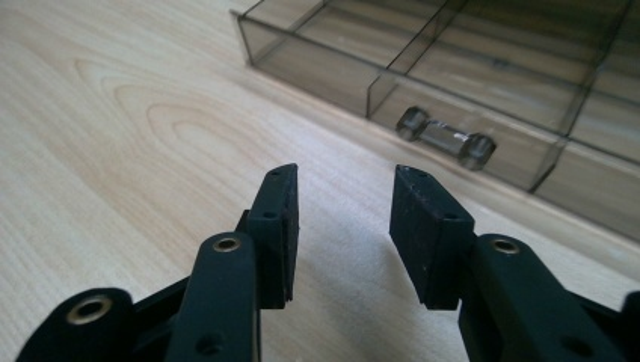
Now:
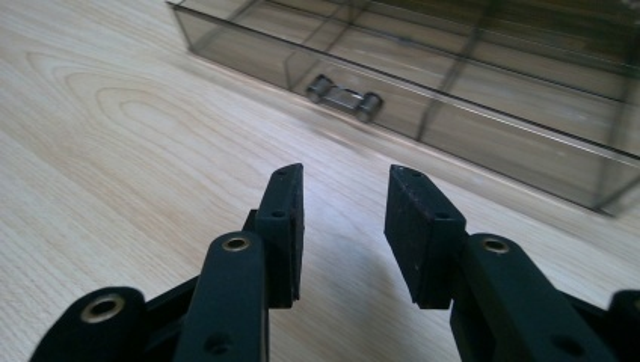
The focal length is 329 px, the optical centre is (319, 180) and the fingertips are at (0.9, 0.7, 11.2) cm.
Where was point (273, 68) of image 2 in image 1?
[348, 91]
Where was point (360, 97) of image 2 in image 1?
[464, 137]
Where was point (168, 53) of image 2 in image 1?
[225, 66]
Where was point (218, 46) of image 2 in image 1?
[280, 60]
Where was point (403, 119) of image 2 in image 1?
[517, 168]
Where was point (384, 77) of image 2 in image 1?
[496, 115]
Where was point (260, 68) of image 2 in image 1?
[330, 89]
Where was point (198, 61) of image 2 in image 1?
[259, 77]
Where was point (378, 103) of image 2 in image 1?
[490, 148]
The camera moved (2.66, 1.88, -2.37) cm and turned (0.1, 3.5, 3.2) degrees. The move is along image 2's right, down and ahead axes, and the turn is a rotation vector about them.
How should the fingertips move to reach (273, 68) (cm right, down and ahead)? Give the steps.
Same point in image 1: (348, 91)
Lens distortion: small
Corrected for the turn = (348, 91) rotated by (-0.1, -3.5, -3.2) degrees = (323, 91)
Parallax in x = 323 - 273 = 50 px
Pixels from centre = 323 - 319 = 4 px
Depth = (focal length * move right - pixels from centre * move ahead) / parallax = (329 * 2.66 - 4 * (-2.37)) / 50 = (875.14 - (-9.48)) / 50 = 884.62 / 50 = 17.7 cm
Right of the camera = (x - centre x) * depth / focal length = (273 - 319) * 17.7 / 329 = -2.5 cm
Down from the camera = (y - centre y) * depth / focal length = (68 - 180) * 17.7 / 329 = -6.0 cm
From the fingertips = (right, down, depth) - fingertips = (-2.5, -6.0, 17.7) - (0.9, 0.7, 11.2) = (-3.4, -6.7, 6.5) cm
Between the fingers? no
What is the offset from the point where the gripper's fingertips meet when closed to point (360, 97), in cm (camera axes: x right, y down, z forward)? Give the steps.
Same point in image 1: (464, 137)
Lens distortion: small
Corrected for the turn = (464, 137) rotated by (-0.1, -3.5, -3.2) degrees = (438, 131)
Parallax in x = 438 - 360 = 78 px
Pixels from centre = 438 - 319 = 119 px
Depth = (focal length * move right - pixels from centre * move ahead) / parallax = (329 * 2.66 - 119 * (-2.37)) / 78 = (875.14 - (-282.03)) / 78 = 1157.17 / 78 = 14.8 cm
Right of the camera = (x - centre x) * depth / focal length = (360 - 319) * 14.8 / 329 = 1.8 cm
Down from the camera = (y - centre y) * depth / focal length = (97 - 180) * 14.8 / 329 = -3.7 cm
From the fingertips = (right, down, depth) - fingertips = (1.8, -3.7, 14.8) - (0.9, 0.7, 11.2) = (0.9, -4.4, 3.6) cm
Between the fingers? no
